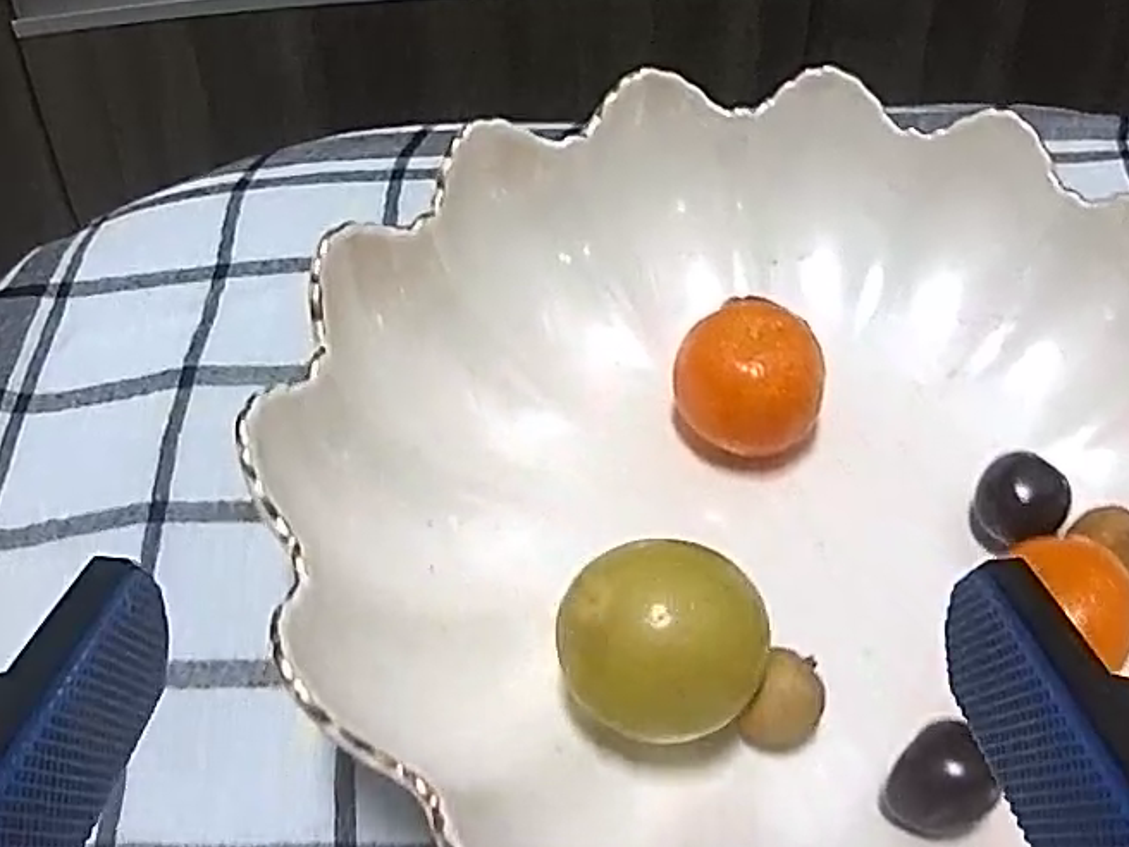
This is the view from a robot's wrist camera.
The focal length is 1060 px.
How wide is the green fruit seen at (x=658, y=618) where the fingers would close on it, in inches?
1.9 inches

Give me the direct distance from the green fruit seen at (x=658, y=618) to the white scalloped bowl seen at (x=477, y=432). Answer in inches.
3.9 inches

